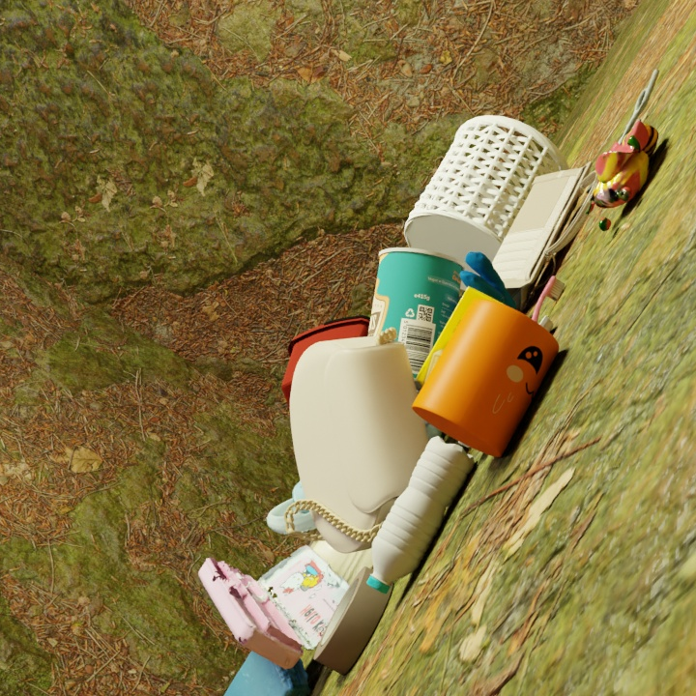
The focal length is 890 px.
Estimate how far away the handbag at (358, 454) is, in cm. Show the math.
Edge pixels: (350, 337), (362, 549)
Physical size ≈ 21.4 cm
Size in the image = √((362 - 350)² + (549 - 337)²) = 212 px
Distance = focal length × physical size / size in the image = 890 × 21.4 / 212 = 89.8 cm
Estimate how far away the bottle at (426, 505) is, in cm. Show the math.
Edge pixels: (456, 443), (375, 588)
Physical size ≈ 14.1 cm
Size in the image = √((456 - 375)² + (588 - 443)²) = 166 px
Distance = focal length × physical size / size in the image = 890 × 14.1 / 166 = 75.6 cm
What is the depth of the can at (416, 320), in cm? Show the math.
Edge pixels: (413, 248), (414, 376)
Physical size ≈ 14.6 cm
Size in the image = √((414 - 413)² + (376 - 248)²) = 128 px
Distance = focal length × physical size / size in the image = 890 × 14.6 / 128 = 101.5 cm
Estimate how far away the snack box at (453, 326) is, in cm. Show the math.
Edge pixels: (490, 296), (416, 379)
Physical size ≈ 10.9 cm
Size in the image = √((490 - 416)² + (379 - 296)²) = 111 px
Distance = focal length × physical size / size in the image = 890 × 10.9 / 111 = 87.4 cm
